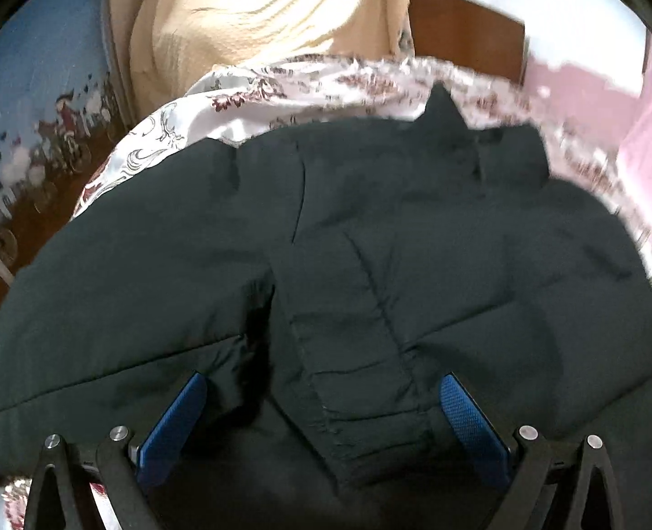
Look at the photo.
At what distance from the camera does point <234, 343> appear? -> Around 4.3 inches.
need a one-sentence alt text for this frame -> A dark garment lies spread over floral fabric, with two blue-padded gripper fingers in the foreground.
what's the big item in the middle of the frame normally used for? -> Worn as clothing
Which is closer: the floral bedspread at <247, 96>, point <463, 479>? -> Looks like point <463, 479>.
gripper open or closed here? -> Open
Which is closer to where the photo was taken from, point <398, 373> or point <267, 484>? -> Point <267, 484>.
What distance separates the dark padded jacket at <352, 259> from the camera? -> Depth: 6.1 inches.
